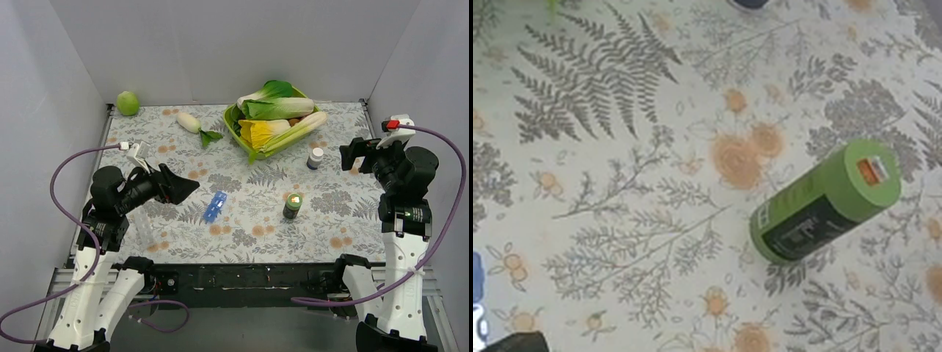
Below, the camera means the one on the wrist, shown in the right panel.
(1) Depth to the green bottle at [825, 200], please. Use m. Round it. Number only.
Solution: 0.50
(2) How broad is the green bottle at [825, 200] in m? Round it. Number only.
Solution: 0.05
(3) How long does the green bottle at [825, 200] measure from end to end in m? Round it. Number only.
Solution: 0.12
